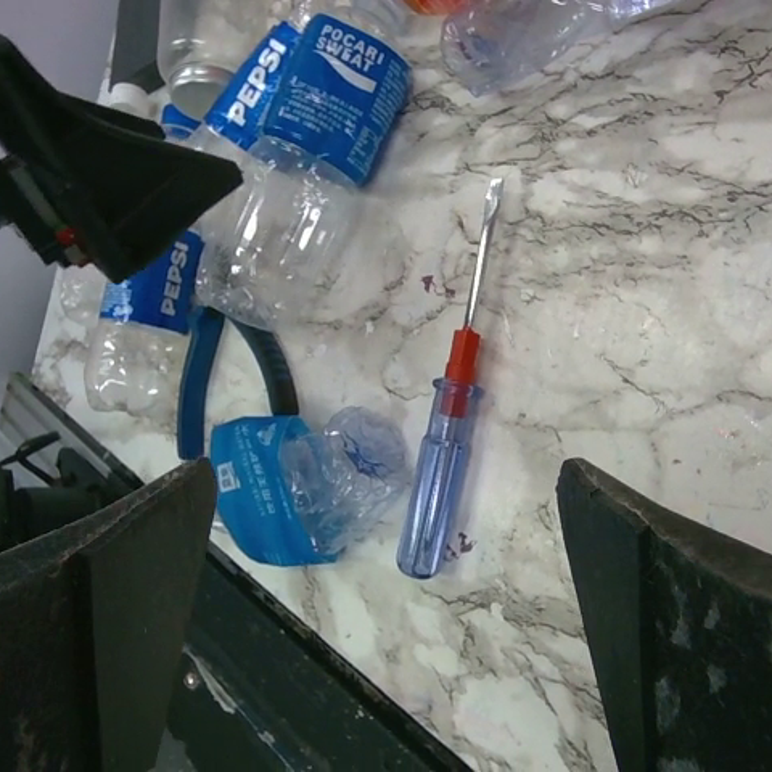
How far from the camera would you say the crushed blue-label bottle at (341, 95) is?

~33.0 cm

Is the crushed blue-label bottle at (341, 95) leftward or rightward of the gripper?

left

